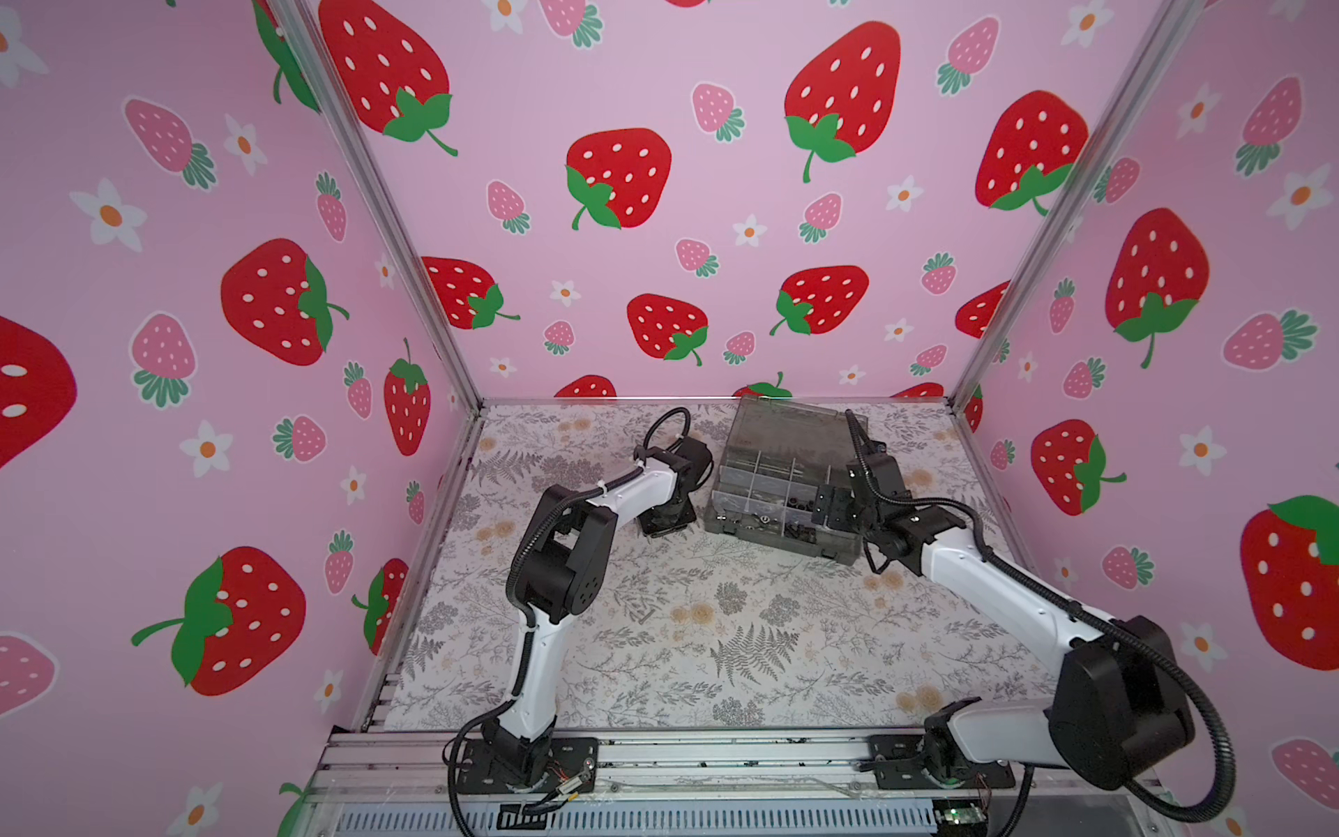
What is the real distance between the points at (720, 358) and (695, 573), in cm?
50.4
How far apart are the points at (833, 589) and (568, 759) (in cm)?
51.7
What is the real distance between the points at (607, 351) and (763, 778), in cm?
87.6
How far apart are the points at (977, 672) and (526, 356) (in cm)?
108.4
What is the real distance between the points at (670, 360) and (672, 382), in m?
0.063
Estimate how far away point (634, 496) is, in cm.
65.4
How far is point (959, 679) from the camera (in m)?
0.833
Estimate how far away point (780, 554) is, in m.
0.976
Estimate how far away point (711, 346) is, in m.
1.162
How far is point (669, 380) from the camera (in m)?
1.222
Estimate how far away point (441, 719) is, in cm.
79.7
